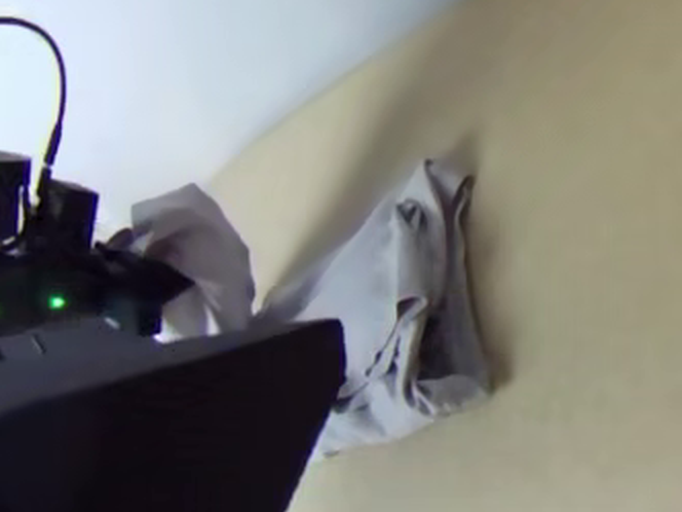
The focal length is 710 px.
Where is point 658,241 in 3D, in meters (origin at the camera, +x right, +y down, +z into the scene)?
(0.176, -0.006, 0.368)

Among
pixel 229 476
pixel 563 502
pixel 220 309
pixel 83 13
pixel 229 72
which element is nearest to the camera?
pixel 229 476

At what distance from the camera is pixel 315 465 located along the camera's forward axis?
0.624 m

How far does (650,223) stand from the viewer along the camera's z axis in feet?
1.231

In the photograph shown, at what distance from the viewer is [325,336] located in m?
0.109

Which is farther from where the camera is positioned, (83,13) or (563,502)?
(83,13)

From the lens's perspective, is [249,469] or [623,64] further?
[623,64]

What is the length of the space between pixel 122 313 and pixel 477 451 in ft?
0.876

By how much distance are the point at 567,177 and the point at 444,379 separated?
0.515 ft

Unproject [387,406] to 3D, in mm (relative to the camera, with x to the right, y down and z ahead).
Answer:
(32, 117, 547)

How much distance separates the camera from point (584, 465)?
38.0 cm

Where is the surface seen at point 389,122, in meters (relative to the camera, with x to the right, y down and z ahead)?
(0.043, -0.122, 0.643)

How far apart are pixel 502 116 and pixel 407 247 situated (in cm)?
12.2

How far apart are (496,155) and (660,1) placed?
165 mm

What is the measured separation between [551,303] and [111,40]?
1.868 ft

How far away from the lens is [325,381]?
4.24 inches

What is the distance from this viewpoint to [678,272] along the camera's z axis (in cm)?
35.2

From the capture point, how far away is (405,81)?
25.18 inches

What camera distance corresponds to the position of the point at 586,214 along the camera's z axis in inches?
16.51

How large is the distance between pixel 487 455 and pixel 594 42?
291 millimetres

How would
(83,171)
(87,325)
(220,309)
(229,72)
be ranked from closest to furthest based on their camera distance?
(87,325), (220,309), (229,72), (83,171)

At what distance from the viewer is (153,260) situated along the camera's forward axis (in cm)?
52.3

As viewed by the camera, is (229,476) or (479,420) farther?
(479,420)
